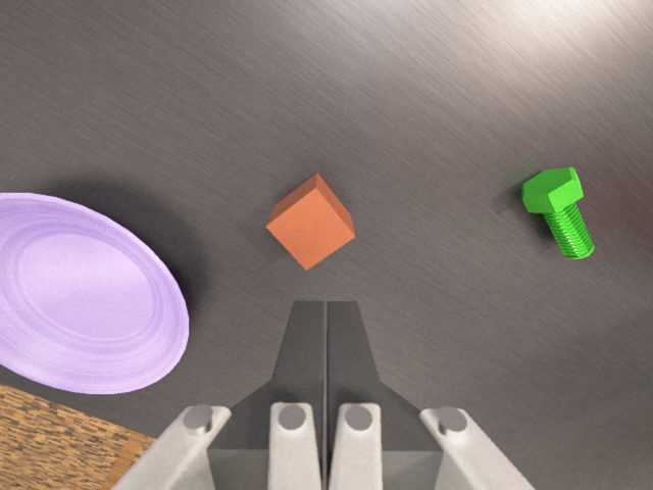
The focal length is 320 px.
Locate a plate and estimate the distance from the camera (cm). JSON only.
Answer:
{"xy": [84, 299], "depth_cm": 21.2}

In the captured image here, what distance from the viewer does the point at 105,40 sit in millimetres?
152

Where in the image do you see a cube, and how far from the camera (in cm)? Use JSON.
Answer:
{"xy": [311, 223], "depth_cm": 15.9}

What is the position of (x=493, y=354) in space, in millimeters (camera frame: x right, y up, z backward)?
(128, -84, -242)

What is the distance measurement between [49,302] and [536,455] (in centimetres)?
42.3

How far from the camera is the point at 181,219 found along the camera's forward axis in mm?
192

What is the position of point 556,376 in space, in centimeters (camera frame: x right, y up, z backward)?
(18.4, -10.5, -25.2)

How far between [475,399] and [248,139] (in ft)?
0.873

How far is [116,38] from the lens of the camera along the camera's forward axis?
0.499 ft

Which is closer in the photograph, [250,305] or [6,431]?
[250,305]

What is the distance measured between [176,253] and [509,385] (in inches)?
10.75

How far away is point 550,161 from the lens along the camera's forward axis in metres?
0.179

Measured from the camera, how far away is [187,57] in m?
0.156

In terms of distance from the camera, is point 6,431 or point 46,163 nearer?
point 46,163

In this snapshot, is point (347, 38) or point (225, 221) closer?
point (347, 38)

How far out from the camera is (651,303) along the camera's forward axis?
0.222 m

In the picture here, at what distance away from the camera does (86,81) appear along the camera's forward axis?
160 millimetres

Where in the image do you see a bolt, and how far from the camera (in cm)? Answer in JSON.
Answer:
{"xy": [555, 199], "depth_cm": 16.3}

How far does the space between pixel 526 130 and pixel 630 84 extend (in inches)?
2.06

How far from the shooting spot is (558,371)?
0.819 feet
